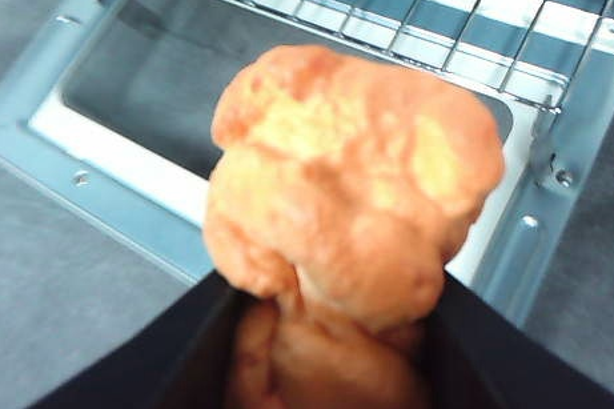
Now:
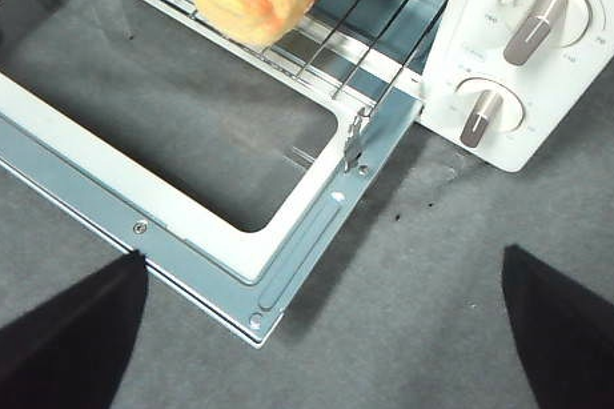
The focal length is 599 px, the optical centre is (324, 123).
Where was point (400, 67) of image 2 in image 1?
[594, 20]
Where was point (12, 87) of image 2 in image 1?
[120, 142]
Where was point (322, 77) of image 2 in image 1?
[481, 56]
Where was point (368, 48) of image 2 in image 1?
[540, 3]
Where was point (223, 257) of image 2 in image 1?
hidden
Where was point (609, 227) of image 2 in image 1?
out of view
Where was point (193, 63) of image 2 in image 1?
hidden
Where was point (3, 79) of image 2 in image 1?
[110, 135]
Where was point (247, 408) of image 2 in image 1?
out of view
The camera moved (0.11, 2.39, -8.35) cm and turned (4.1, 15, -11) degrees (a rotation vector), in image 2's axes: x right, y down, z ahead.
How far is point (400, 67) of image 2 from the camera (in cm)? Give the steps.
In image 1: (594, 20)
Lens distortion: small
Corrected for the turn = (594, 20) rotated by (-4.1, -15, 11) degrees = (430, 104)
Parallax in y = 104 − 67 = 37 px
Pixels from centre = 104 − 123 = -19 px
Depth = (focal length × move down − pixels from centre × move ahead) / parallax = (599 × 2.39 − (-19) × (-8.35)) / 37 = (1431.61 − 158.65) / 37 = 1272.96 / 37 = 34.4 cm
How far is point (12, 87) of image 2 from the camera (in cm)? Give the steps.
In image 1: (120, 142)
Lens distortion: small
Corrected for the turn = (120, 142) rotated by (-4.1, -15, 11) degrees = (-81, 129)
Parallax in x = -81 − 12 = -93 px
Pixels from centre = -81 − 324 = -405 px
Depth = (focal length × move right − pixels from centre × move ahead) / parallax = (599 × 0.11 − (-405) × (-8.35)) / (-93) = (65.89 − 3381.75) / (-93) = -3315.86 / (-93) = 35.7 cm
